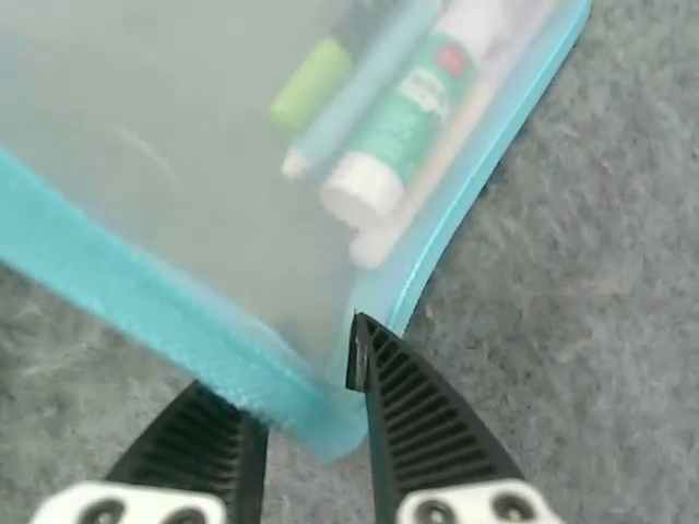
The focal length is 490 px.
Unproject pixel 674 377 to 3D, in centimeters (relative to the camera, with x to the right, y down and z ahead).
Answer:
(12.4, 4.5, 19.5)

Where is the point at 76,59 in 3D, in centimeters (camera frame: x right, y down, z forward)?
(-7.9, -5.7, 13.8)

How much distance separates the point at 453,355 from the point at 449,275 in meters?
0.03

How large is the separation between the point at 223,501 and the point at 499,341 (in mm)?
128

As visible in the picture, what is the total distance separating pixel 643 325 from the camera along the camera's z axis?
0.19 m

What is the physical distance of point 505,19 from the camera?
0.18 m

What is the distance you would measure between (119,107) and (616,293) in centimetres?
18.4

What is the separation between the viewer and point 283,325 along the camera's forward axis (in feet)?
0.51

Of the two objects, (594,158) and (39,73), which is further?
(594,158)

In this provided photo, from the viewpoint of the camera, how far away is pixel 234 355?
3.73 inches

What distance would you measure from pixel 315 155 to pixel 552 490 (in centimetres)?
14.7

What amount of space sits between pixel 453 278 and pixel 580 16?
11.4 cm

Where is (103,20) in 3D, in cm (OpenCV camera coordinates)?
(-7.4, -7.0, 14.2)

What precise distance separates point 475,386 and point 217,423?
110mm

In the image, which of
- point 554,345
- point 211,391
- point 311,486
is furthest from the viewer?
point 554,345

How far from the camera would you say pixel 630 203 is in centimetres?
19.4

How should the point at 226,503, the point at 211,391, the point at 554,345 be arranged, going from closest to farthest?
the point at 226,503 → the point at 211,391 → the point at 554,345

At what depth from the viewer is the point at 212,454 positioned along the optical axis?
84mm

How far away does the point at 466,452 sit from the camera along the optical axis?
84 mm

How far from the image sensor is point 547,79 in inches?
7.29

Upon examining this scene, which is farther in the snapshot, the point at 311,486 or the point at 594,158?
the point at 594,158

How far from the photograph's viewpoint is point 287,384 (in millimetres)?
103

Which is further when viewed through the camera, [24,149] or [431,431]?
[24,149]
